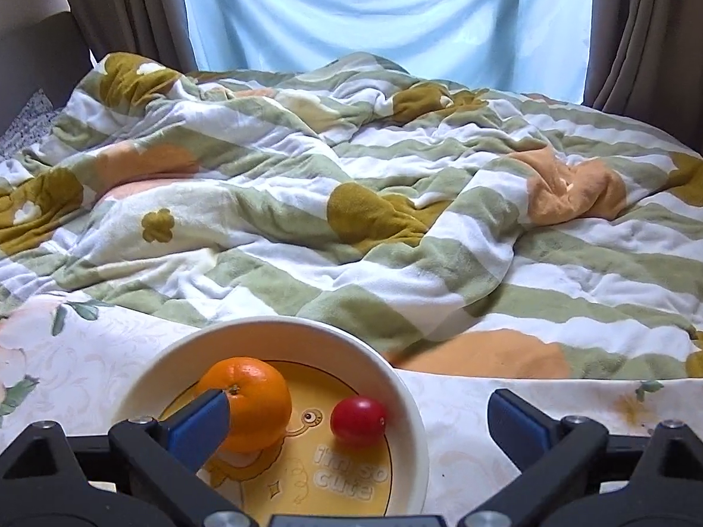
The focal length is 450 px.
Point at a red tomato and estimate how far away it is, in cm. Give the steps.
Position in the image: (357, 422)
Edges: (330, 421), (386, 421)
Span in pixels = 386 - 330 = 56 px
Actual span: about 3.1 cm
Distance from the camera = focal length * actual span / span in pixels = 450 * 3.1 / 56 = 24.9 cm
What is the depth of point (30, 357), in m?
0.319
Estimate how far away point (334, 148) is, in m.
0.867
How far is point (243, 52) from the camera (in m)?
1.350
